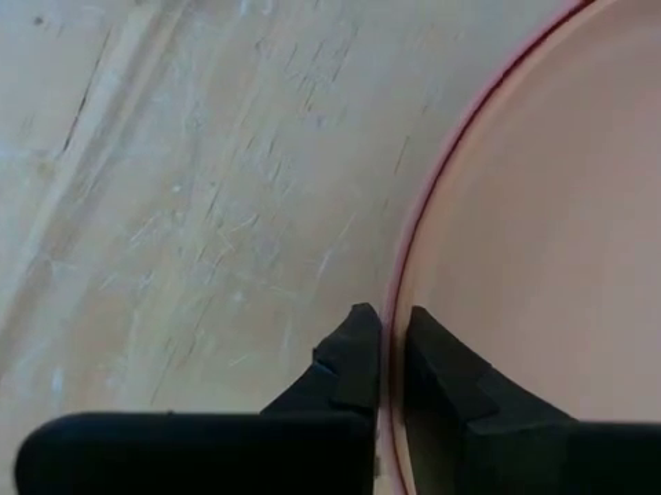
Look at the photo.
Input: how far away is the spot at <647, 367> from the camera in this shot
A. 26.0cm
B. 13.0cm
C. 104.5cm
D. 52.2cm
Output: B. 13.0cm
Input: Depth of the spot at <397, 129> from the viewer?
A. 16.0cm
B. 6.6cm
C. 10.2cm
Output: A. 16.0cm
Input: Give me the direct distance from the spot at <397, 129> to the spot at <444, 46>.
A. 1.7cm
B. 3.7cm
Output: B. 3.7cm
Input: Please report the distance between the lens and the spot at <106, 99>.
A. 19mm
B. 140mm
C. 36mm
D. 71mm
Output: B. 140mm
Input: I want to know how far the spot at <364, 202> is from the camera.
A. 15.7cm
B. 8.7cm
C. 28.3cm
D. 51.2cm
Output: A. 15.7cm
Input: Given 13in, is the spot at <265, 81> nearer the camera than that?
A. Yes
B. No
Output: A. Yes
